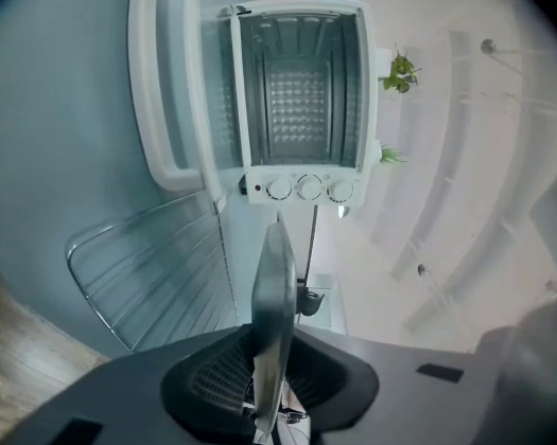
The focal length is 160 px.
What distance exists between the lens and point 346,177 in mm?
307

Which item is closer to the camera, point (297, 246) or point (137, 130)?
point (137, 130)

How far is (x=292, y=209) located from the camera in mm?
895

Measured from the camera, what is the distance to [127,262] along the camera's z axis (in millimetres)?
92

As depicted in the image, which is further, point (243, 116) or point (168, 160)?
point (243, 116)

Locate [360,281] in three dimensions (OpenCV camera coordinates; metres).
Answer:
(1.957, 1.341, 3.444)

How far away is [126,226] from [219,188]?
0.08 m

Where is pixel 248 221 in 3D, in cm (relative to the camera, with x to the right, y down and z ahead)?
(-8.4, -0.2, 45.0)

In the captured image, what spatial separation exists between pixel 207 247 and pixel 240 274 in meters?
0.18

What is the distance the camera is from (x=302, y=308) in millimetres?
1190

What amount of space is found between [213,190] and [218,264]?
173 mm

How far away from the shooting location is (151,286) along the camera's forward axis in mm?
113

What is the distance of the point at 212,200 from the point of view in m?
0.12

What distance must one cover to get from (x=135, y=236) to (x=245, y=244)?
32.6 centimetres

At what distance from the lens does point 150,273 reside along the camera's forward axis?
11.3cm

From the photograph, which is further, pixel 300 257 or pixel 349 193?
pixel 300 257

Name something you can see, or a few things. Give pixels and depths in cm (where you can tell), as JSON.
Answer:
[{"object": "blue table", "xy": [39, 150]}, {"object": "tray", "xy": [274, 278]}, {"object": "plant", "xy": [401, 72]}, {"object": "oven", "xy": [302, 98]}, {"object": "rack", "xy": [150, 278], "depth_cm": 11.3}]

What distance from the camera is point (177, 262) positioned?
0.15 m
